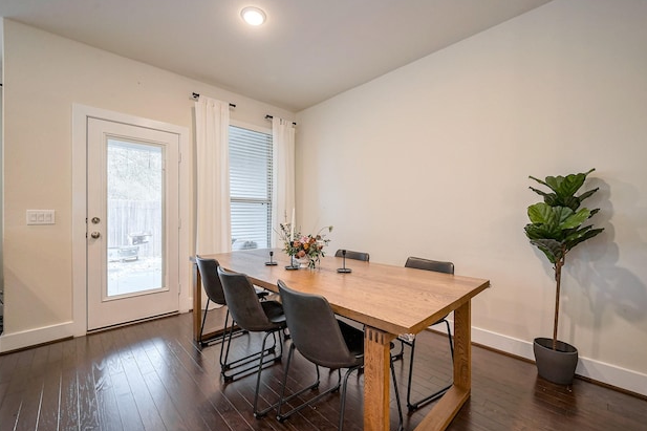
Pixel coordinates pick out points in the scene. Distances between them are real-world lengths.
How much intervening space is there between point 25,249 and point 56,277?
1.15 feet

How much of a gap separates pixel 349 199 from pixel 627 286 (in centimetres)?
267

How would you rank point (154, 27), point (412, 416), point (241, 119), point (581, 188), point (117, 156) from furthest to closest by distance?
point (241, 119), point (117, 156), point (154, 27), point (581, 188), point (412, 416)

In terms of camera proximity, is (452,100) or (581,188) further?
(452,100)

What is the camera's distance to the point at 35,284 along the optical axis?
8.24 feet

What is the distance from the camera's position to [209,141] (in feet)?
11.7

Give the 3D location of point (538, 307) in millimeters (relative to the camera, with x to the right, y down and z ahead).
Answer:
(1783, 765, 2318)

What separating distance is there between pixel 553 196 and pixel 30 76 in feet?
14.9

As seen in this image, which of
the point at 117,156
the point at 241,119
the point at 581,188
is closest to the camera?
the point at 581,188

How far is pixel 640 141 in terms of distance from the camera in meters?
1.92

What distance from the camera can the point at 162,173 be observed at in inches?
128

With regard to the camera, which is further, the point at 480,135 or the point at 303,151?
the point at 303,151

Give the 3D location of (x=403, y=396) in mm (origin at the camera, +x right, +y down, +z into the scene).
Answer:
(537, 1225, 1881)

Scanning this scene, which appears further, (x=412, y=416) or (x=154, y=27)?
(x=154, y=27)

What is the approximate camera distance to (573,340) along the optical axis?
2174 millimetres

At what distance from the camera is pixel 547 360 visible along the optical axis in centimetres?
205

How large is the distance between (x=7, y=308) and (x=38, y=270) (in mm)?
365

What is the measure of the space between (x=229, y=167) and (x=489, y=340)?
11.7 feet

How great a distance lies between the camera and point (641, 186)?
6.27 feet

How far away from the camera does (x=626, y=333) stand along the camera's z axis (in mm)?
1968

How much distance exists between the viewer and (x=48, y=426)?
157 centimetres

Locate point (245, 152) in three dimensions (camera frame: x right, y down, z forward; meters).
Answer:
(-1.16, -0.94, 4.09)

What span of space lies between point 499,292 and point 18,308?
4.31 metres
